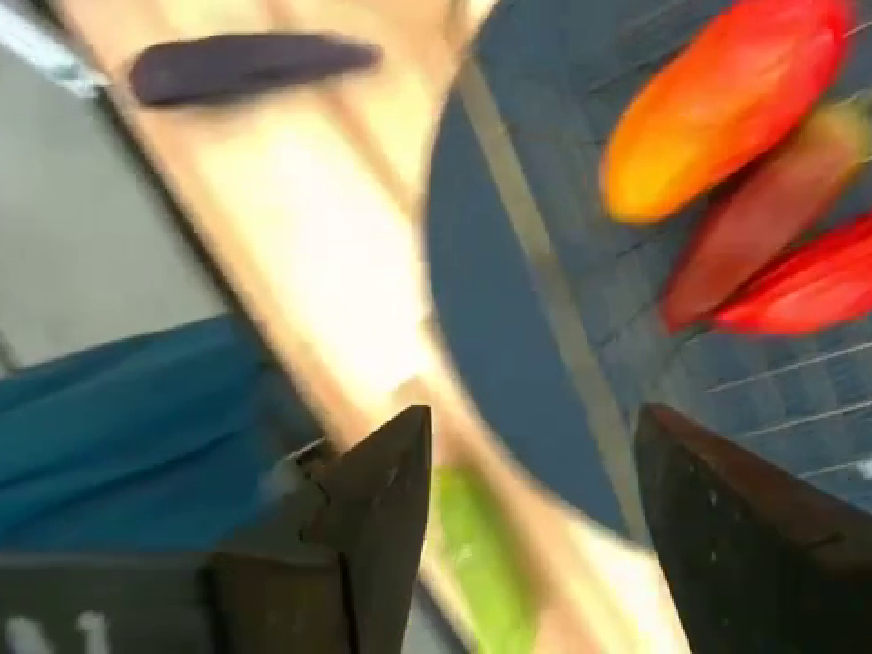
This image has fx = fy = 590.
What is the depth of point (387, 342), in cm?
38.0
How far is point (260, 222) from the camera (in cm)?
39.7
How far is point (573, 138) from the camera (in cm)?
31.8
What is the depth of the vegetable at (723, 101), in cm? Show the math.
Physical span ≈ 5.6 cm
Opposite edges: (679, 55), (769, 148)
Span in pixels = √((769 − 679)² + (148 − 55)²) = 129 px
Distance from the camera = focal length × physical span / span in pixels = 590 × 5.6 / 129 = 25.6 cm
